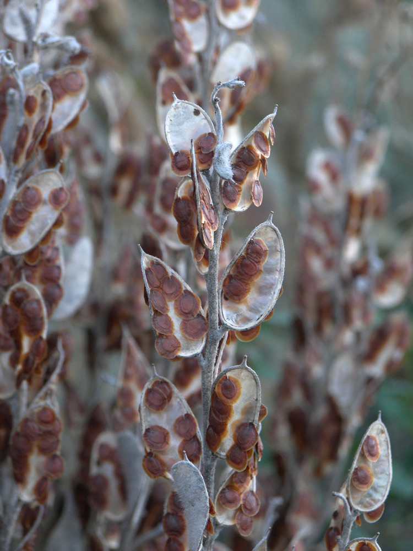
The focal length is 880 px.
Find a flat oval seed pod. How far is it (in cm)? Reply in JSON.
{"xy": [253, 279], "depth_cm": 10.8}
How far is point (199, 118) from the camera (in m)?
0.11
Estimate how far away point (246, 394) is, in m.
0.11
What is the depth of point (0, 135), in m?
0.13
